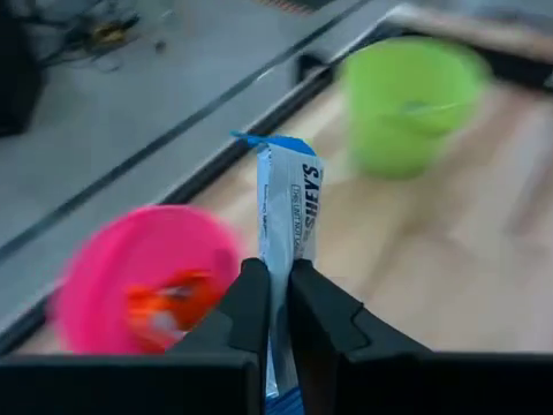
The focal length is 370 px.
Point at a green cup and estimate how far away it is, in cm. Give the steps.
Pixel: (414, 81)
Edge pixels: (415, 37), (415, 175)
Size in the image = 175 - 37 = 138 px
Actual size ≈ 17.1 cm
Distance from the camera = focal length · actual size / size in the image = 370 · 17.1 / 138 = 45.8 cm
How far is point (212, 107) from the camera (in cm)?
206.3
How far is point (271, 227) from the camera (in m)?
0.10
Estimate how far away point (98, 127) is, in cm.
206.2
